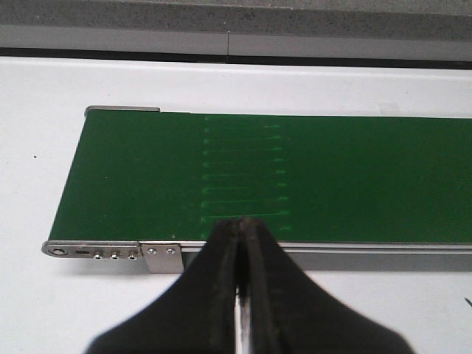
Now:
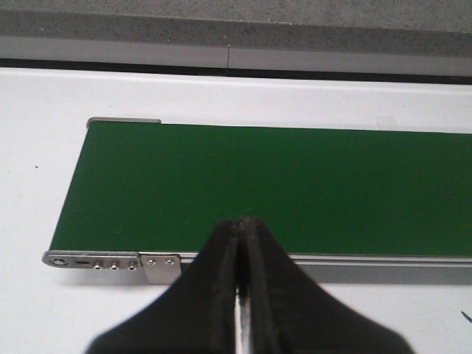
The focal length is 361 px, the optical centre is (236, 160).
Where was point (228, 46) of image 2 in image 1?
[228, 32]
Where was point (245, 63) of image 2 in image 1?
[245, 49]
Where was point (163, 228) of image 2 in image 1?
[163, 218]
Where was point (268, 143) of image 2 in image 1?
[268, 131]
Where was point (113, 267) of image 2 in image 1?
[114, 256]
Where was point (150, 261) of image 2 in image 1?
[151, 250]
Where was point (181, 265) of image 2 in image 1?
[182, 254]
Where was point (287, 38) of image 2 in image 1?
[288, 23]
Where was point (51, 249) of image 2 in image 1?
[51, 239]
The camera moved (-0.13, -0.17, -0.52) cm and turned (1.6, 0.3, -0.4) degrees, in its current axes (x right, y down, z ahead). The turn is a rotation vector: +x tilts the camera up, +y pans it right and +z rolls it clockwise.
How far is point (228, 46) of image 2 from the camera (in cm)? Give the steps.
Same point in image 1: (228, 32)
Lens distortion: small
With the camera's turn undone = (228, 32) rotated by (-1.6, -0.3, 0.4) degrees = (227, 43)
Shift in y = 43 - 46 = -3 px, too small to triangulate
Estimated depth ≈ 51.3 cm
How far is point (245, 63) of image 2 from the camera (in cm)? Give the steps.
Same point in image 1: (245, 49)
Lens distortion: small
With the camera's turn undone = (245, 49) rotated by (-1.6, -0.3, 0.4) degrees = (244, 60)
Shift in y = 60 - 63 = -3 px, too small to triangulate
Estimated depth ≈ 54.1 cm
